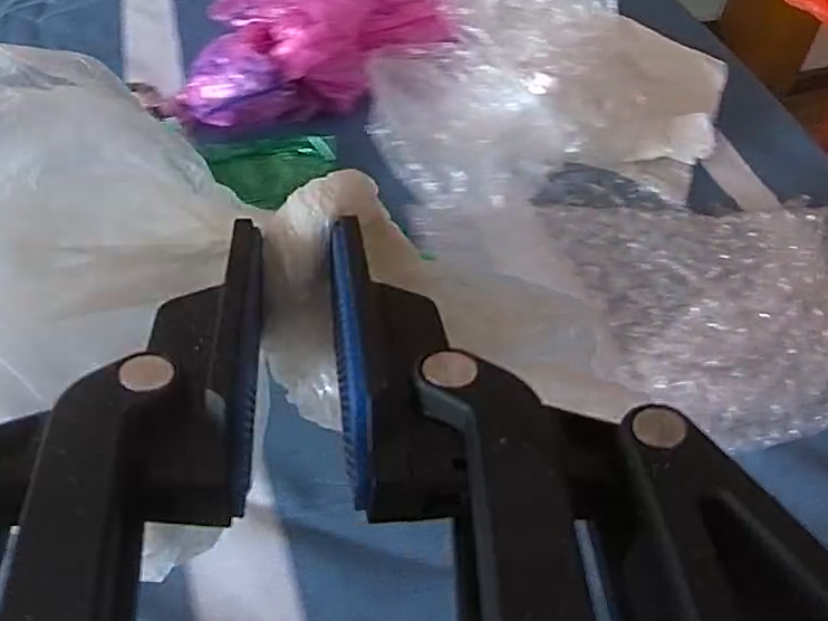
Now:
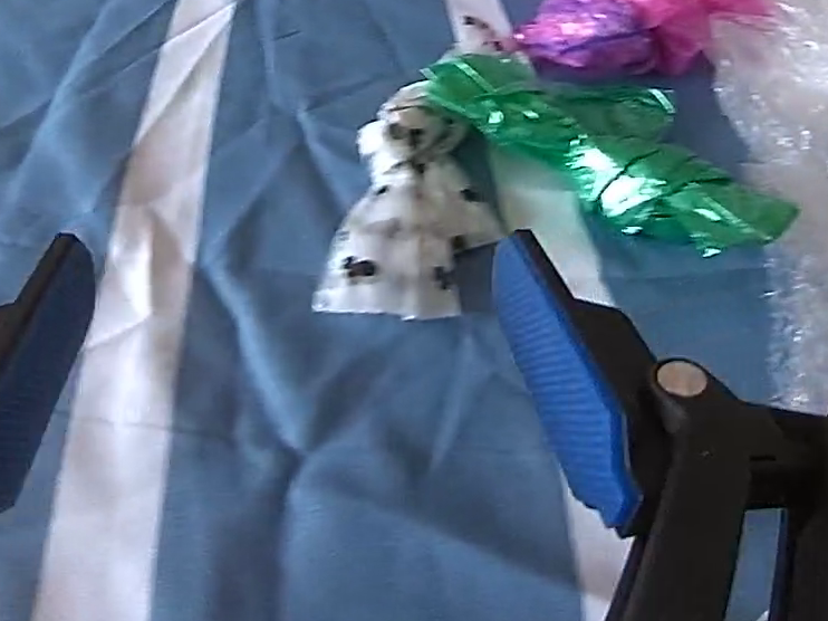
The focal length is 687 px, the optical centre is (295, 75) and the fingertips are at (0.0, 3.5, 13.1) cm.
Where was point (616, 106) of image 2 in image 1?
[271, 159]
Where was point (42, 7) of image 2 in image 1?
out of view
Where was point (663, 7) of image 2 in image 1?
[306, 56]
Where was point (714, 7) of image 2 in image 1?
[379, 42]
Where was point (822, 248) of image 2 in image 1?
[495, 290]
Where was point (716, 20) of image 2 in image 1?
[375, 58]
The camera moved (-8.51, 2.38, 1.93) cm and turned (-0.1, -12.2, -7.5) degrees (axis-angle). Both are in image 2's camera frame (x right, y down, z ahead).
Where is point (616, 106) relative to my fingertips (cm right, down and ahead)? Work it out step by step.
Same point in image 1: (271, 159)
Lens distortion: too large to triangulate
Depth ≈ 25.6 cm
Right of the camera ≈ 13.0 cm
Down from the camera ≈ 1.3 cm
From the fingertips = (right, down, depth) - fingertips = (13.0, 1.3, 25.6) - (0.0, 3.5, 13.1) = (13.0, -2.2, 12.5) cm
Would the fingertips close on that exact spot? no
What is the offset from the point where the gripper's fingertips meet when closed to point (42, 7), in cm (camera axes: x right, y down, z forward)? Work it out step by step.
Same point in image 1: out of view, so can't triangulate
Depth ≈ 32.9 cm
Right of the camera ≈ -12.8 cm
Down from the camera ≈ -3.4 cm
From the fingertips = (right, down, depth) - fingertips = (-12.8, -3.4, 32.9) - (0.0, 3.5, 13.1) = (-12.8, -6.9, 19.8) cm
Would the fingertips close on that exact spot? no
